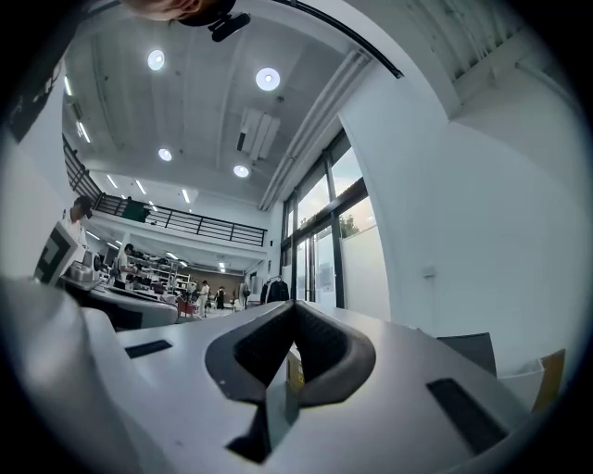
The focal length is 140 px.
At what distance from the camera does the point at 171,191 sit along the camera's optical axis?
4829 millimetres

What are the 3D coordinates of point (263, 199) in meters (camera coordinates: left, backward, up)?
(1.362, -5.635, 1.344)

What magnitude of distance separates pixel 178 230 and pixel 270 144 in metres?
4.248

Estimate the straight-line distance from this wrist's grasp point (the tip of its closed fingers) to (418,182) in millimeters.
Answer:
1485

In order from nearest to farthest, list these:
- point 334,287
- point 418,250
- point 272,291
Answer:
point 418,250 < point 334,287 < point 272,291

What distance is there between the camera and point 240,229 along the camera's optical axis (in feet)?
17.552

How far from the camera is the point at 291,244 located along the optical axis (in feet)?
12.761

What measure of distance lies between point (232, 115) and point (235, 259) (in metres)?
5.290

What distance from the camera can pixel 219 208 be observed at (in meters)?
5.278

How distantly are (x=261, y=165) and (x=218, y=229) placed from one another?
2.936 m

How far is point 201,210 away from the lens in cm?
493.9

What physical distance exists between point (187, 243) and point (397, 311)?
5.663 metres

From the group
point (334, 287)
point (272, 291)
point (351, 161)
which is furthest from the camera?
point (272, 291)

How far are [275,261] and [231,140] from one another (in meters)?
4.490

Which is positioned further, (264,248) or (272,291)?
(264,248)

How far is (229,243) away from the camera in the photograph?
4.796 m

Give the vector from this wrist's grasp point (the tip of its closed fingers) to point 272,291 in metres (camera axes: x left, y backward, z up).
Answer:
(0.538, -2.957, -1.316)

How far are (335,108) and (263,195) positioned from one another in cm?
395.9

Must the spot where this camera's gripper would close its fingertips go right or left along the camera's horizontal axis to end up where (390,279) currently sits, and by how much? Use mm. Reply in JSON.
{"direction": "right", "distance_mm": 848}

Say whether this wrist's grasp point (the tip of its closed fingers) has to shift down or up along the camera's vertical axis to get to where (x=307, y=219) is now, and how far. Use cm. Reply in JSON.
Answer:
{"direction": "up", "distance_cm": 34.5}

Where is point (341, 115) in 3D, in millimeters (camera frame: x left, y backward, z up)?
(-927, -2329, 2412)

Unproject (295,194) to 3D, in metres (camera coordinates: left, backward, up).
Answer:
(0.048, -4.667, 1.261)

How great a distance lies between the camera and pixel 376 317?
136.3 centimetres

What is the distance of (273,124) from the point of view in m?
3.275

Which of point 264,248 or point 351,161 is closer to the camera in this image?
point 351,161

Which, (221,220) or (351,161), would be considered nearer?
(351,161)

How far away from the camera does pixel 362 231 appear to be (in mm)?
1888
